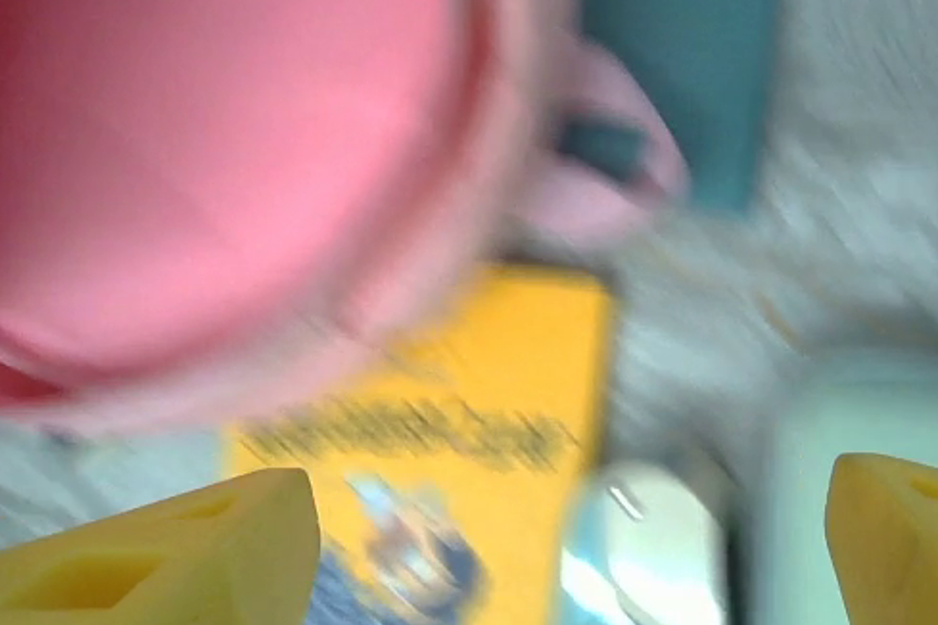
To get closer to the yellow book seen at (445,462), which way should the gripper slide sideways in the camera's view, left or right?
Left

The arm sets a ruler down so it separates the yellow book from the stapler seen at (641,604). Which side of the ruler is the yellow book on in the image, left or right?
Left

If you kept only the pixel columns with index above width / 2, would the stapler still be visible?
Yes

